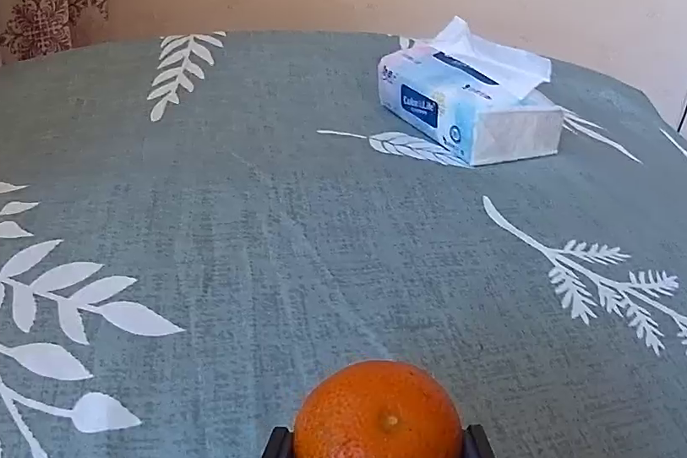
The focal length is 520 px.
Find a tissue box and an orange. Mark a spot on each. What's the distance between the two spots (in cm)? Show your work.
Tissue box: at (446, 99), depth ≈ 33.4 cm
Orange: at (375, 430), depth ≈ 10.6 cm
Gap across the image ≈ 17.4 cm
Depth gap = 33.4 − 10.6 = 22.8 cm
Straight-line distance = √(gap across the image² + depth gap²) = √(17.4² + 22.8²) = 28.7 cm
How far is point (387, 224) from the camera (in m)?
0.280
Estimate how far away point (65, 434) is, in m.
0.162
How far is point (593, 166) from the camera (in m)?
0.371
